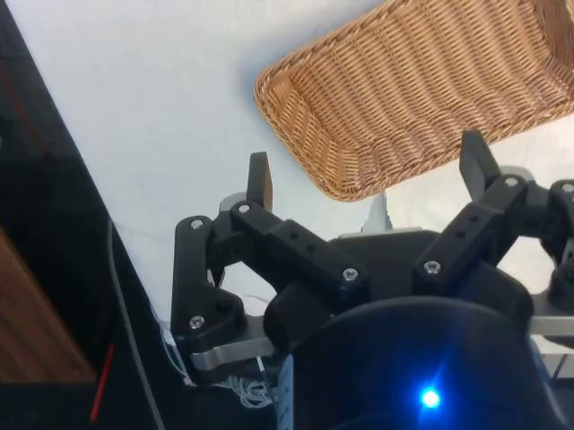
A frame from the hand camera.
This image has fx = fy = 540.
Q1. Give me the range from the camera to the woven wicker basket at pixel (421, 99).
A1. Estimated at 58.7 cm.

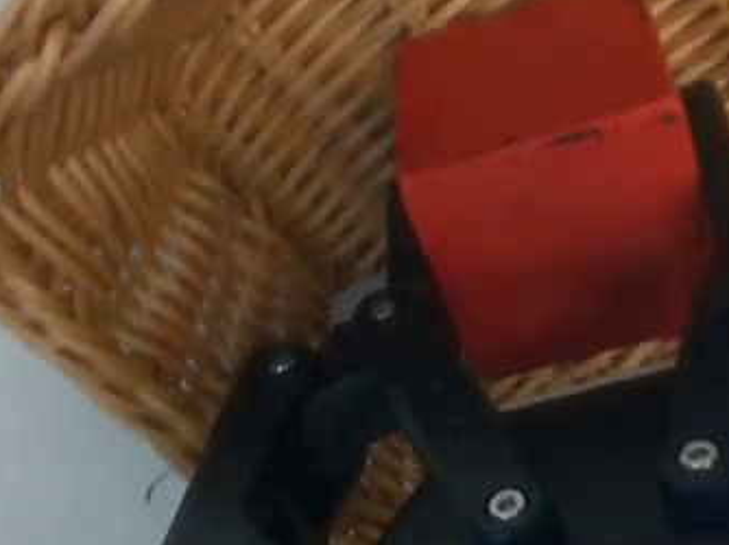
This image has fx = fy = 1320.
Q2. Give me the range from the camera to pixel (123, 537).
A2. Estimated at 37.1 cm.

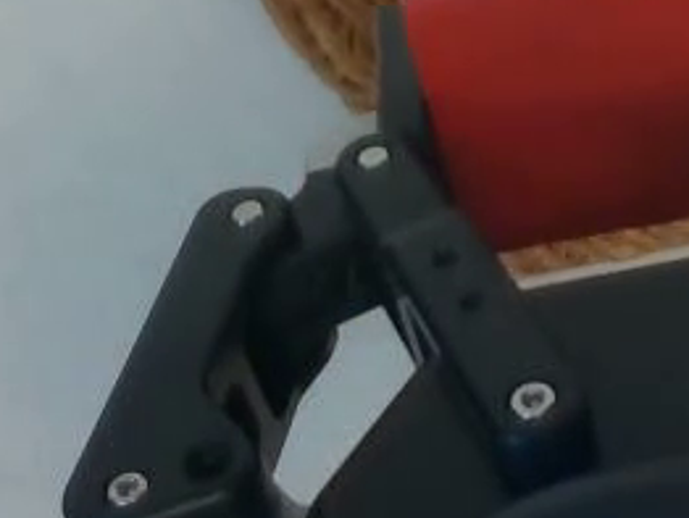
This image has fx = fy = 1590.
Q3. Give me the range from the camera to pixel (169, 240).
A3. Estimated at 54.1 cm.

